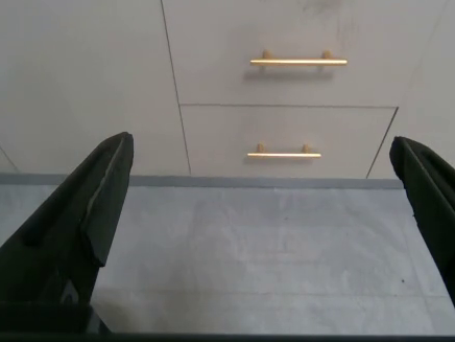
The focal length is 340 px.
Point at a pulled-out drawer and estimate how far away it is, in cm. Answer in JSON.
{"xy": [302, 141], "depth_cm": 72.3}
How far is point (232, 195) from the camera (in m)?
0.868
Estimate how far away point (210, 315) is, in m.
0.700
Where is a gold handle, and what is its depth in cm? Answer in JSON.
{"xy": [267, 61], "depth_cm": 55.2}
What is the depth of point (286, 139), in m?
0.716
